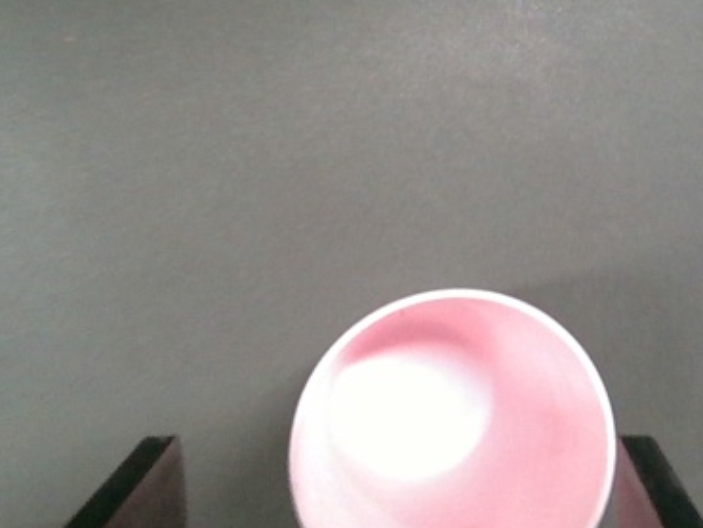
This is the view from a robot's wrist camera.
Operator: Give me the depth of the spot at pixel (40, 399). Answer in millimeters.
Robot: 259
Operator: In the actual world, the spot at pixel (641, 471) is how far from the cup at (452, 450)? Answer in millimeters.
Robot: 126
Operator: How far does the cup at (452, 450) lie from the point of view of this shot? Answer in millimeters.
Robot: 251
